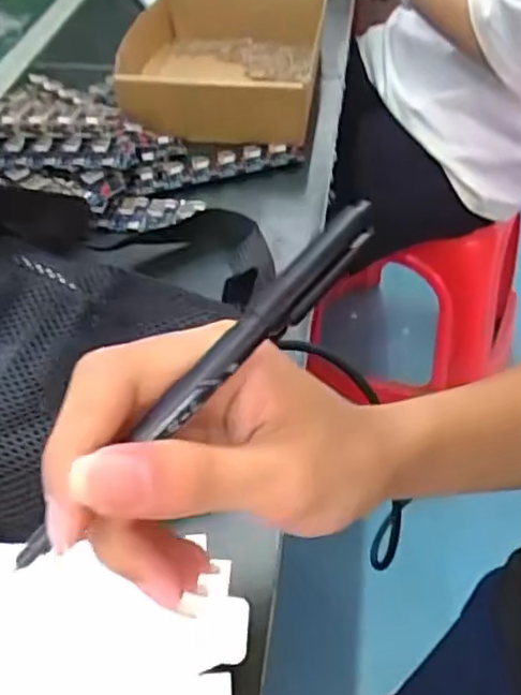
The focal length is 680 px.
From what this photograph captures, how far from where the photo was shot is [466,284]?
1.008 metres

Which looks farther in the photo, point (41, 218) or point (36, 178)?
point (36, 178)

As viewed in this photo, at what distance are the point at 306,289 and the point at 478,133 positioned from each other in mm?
711

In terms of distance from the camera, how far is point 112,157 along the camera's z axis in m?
0.476

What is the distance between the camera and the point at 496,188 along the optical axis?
2.742ft

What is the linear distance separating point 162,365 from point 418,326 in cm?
140.9

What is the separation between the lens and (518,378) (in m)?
0.339

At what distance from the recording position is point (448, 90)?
0.804 metres

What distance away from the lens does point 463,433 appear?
0.893 ft

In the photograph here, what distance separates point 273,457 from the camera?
7.67 inches

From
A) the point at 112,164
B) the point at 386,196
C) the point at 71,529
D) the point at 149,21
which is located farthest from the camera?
the point at 386,196

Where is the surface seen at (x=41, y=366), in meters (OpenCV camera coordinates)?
(-0.105, 0.009, 0.327)

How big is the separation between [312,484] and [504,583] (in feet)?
1.008

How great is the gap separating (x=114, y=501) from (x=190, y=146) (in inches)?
17.16

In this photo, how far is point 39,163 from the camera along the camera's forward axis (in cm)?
48.0

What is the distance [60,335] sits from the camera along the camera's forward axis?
342mm

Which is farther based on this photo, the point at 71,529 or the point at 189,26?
the point at 189,26

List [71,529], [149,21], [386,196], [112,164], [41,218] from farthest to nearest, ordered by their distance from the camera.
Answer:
[386,196], [149,21], [112,164], [41,218], [71,529]

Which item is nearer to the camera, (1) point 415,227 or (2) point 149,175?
(2) point 149,175

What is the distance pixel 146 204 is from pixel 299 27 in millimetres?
306

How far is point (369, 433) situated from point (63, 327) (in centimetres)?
18.1

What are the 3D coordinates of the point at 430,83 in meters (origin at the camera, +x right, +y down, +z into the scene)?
(0.206, -0.320, 0.809)

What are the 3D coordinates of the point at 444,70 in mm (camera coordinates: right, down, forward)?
(225, -339, 815)
